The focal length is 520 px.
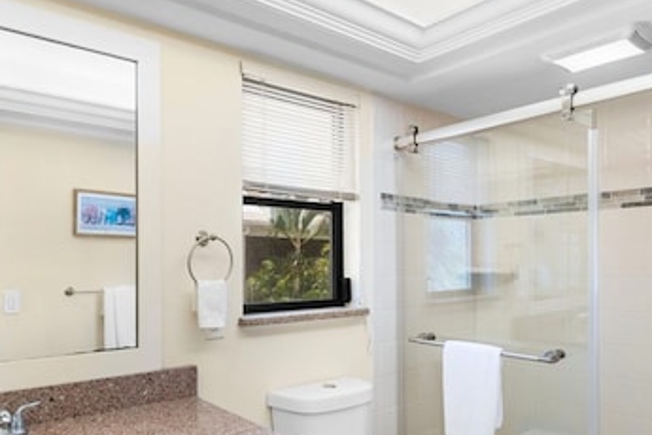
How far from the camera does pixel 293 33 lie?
1803mm

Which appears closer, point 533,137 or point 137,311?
point 137,311

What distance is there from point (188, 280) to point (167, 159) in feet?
1.34

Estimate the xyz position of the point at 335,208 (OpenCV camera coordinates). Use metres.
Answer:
(0.02, -0.03, 2.33)

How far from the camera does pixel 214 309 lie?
5.45 ft

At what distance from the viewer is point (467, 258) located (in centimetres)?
237

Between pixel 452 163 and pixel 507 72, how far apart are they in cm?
40

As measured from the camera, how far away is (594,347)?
1954 mm

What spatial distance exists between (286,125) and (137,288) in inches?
35.9

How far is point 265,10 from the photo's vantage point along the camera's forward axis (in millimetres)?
1636

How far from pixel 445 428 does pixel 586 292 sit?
78 cm

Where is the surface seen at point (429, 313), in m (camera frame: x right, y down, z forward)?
(0.43, 0.43, 2.40)

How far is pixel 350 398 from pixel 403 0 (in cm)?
144

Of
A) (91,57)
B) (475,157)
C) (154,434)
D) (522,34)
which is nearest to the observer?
(154,434)

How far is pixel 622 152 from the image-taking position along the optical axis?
2.65 metres

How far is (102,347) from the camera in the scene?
146 centimetres

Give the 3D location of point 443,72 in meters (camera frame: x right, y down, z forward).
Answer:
(0.44, -0.57, 2.27)

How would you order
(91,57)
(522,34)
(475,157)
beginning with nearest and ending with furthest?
1. (91,57)
2. (522,34)
3. (475,157)

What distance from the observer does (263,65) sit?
6.55ft

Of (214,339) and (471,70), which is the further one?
(471,70)

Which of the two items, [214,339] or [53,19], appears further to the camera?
[214,339]

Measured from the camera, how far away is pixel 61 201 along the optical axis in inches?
56.3

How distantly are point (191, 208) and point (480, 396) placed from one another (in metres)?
1.31
